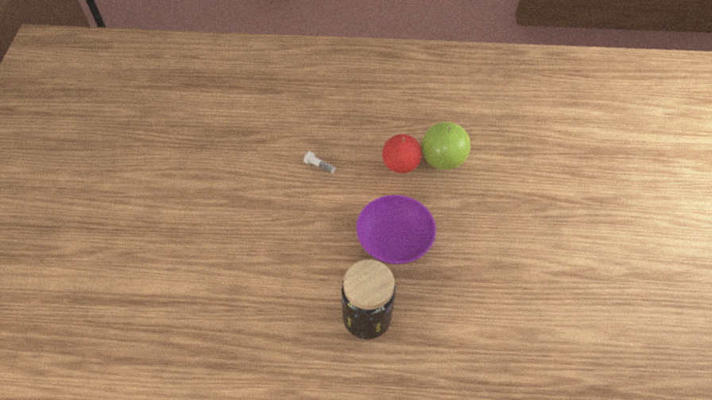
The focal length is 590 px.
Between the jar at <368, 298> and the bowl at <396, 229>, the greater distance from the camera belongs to the bowl.
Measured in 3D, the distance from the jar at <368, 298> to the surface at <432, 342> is 14 centimeters.
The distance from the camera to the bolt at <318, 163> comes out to 92 centimeters.
